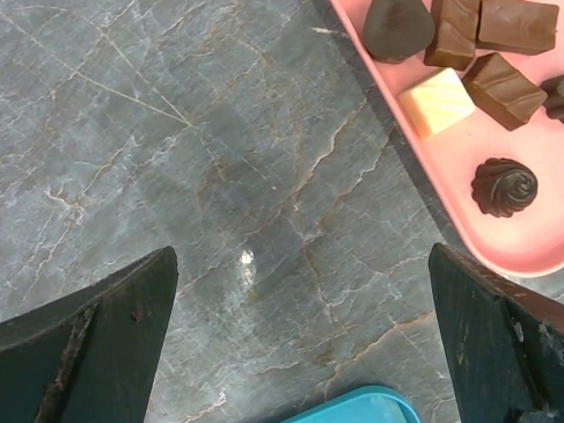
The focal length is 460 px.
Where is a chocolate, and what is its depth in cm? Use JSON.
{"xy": [456, 2], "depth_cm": 20.4}
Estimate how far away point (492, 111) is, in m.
0.21
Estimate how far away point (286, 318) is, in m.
0.22
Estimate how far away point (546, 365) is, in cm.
7.8
